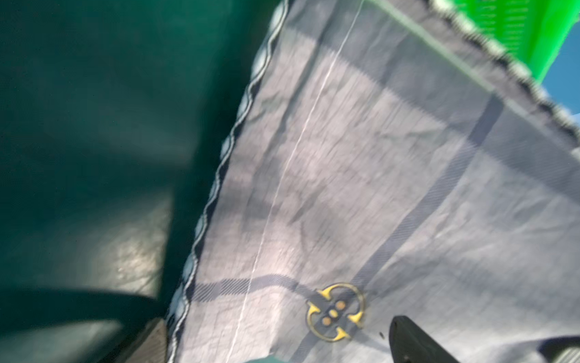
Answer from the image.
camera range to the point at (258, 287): 0.11 meters
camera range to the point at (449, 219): 0.14 meters
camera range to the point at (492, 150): 0.14 meters
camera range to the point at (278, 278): 0.12 meters
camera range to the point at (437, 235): 0.14 meters
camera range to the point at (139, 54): 0.07 meters
